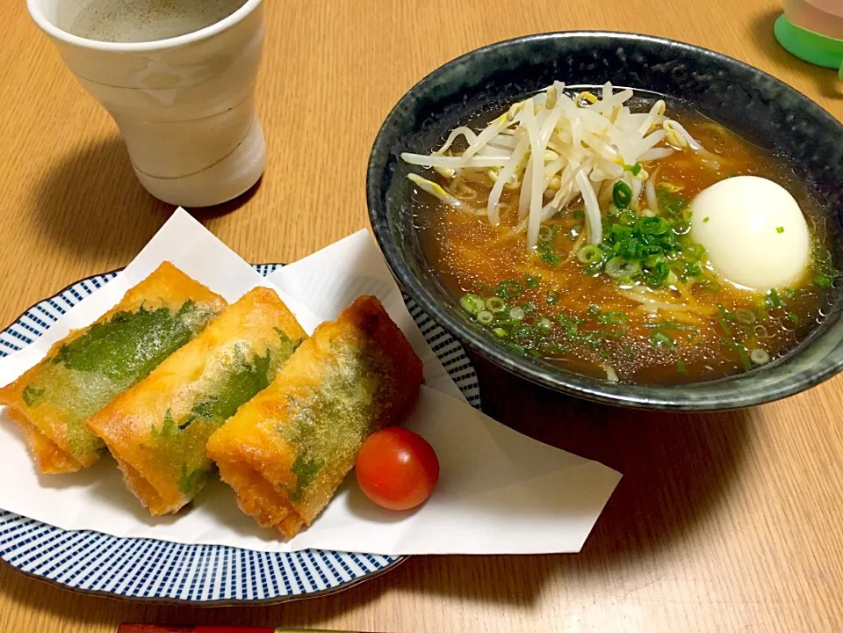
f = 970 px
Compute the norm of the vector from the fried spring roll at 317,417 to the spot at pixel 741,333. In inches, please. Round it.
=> 6 in
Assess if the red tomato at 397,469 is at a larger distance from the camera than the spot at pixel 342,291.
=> no
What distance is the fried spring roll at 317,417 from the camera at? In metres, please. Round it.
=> 0.34 m
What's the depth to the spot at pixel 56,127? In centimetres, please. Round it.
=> 48 cm
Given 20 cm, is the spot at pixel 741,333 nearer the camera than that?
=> no
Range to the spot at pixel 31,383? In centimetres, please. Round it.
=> 34 cm
